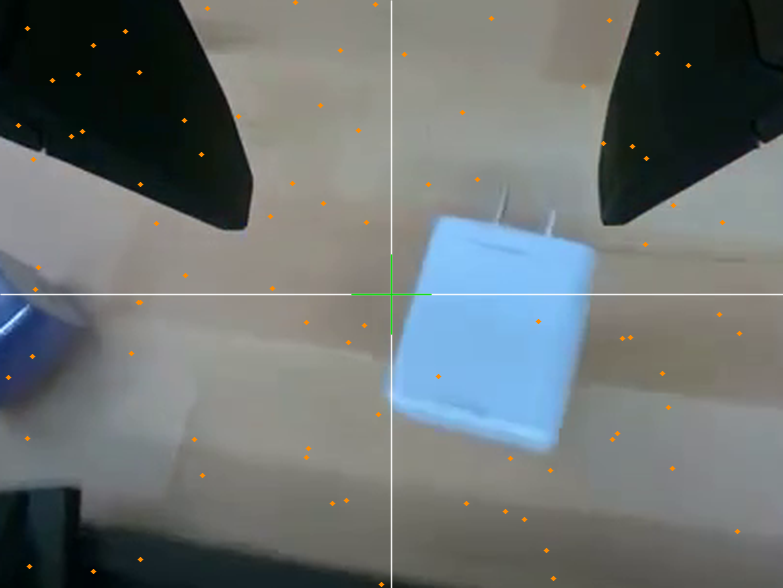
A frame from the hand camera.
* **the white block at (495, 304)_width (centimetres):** 3.7
